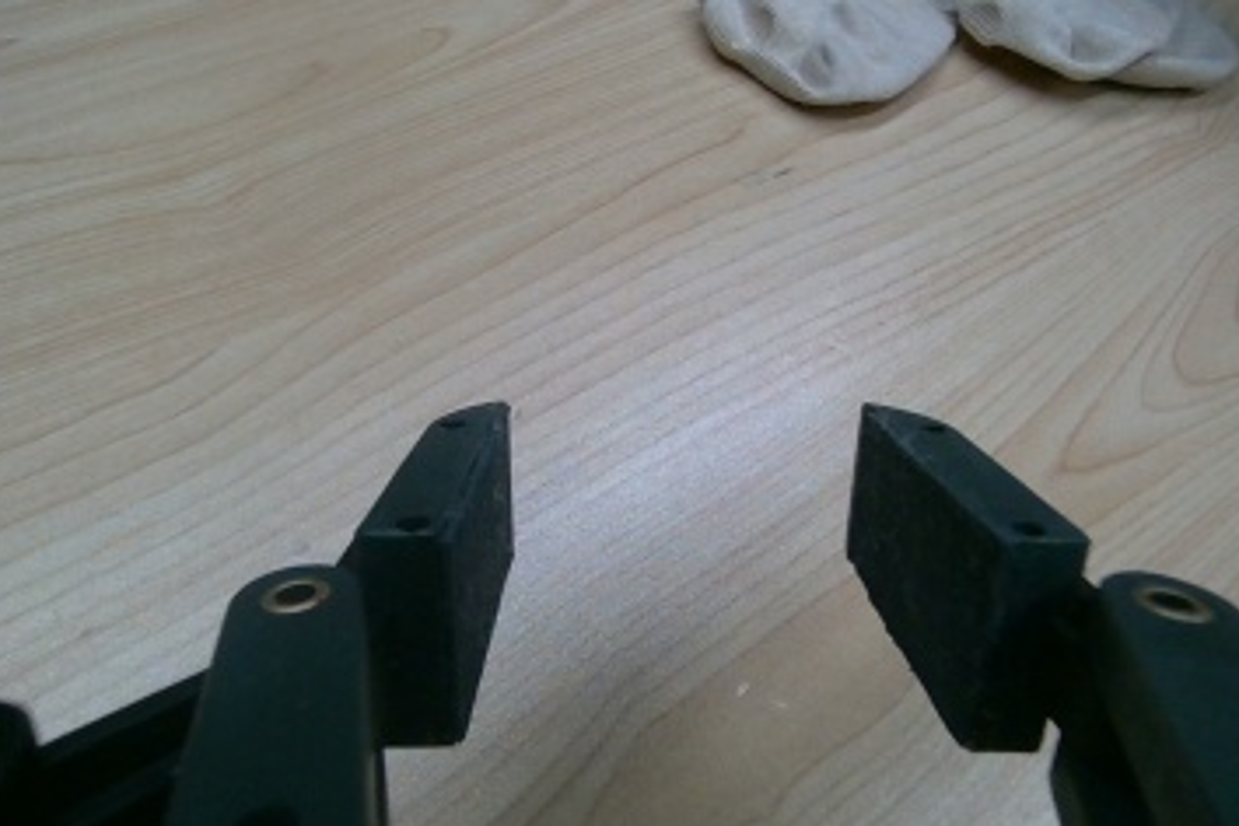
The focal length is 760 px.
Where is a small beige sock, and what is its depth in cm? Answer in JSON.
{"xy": [834, 50], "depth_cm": 22.9}
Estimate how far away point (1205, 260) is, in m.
0.204
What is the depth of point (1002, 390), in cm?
17.5
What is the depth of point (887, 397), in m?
0.173
